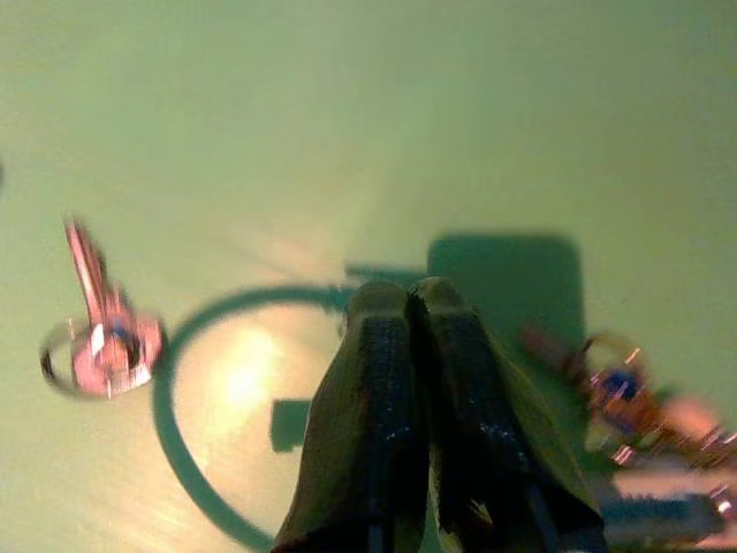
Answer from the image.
Query: What's the difference between how far pixel (144, 457) is and how far pixel (449, 349) is from the camera (cm)?
Result: 5.2
Query: Of the two, pixel (172, 513) and pixel (384, 336), which is closest to the camera?
Result: pixel (384, 336)
Query: Could you estimate how far pixel (590, 236) is from the camera (cm)?
Result: 13.8
Query: Depth estimate for pixel (650, 403), please. Measure in cm.
Result: 12.6
